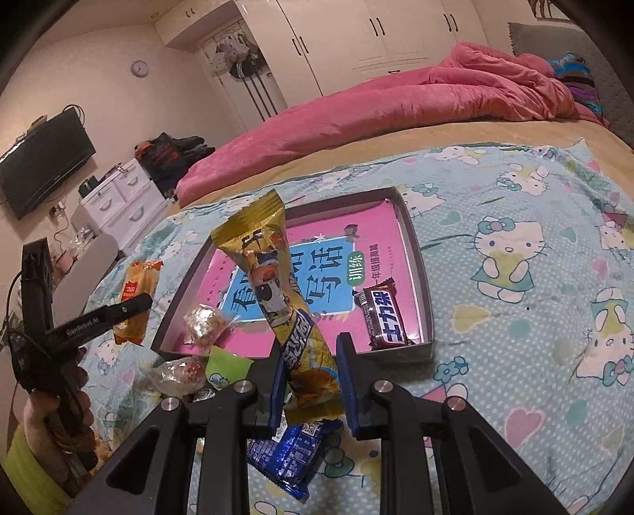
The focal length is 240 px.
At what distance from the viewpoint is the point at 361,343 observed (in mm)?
200

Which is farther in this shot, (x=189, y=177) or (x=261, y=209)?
(x=189, y=177)

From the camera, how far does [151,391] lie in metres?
0.233

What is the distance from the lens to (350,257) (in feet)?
0.907

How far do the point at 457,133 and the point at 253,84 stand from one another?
316.9cm

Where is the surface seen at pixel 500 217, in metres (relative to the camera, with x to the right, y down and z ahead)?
(0.224, -0.072, 0.223)

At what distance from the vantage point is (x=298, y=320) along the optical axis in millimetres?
103

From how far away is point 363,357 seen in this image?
0.547ft

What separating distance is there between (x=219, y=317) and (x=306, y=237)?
0.158 m

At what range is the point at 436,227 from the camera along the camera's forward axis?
0.261 meters

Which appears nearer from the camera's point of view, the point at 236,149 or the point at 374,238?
the point at 374,238

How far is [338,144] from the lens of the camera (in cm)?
56.4

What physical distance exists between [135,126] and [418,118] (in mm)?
2235

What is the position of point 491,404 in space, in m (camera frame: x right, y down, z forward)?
(0.124, 0.089, 0.119)

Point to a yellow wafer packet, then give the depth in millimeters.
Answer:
(277, 293), 99 millimeters

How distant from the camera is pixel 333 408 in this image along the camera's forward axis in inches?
4.28

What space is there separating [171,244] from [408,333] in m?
0.548

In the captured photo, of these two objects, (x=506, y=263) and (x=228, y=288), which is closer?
(x=506, y=263)

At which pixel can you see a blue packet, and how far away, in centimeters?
[295, 451], 14.1 centimeters
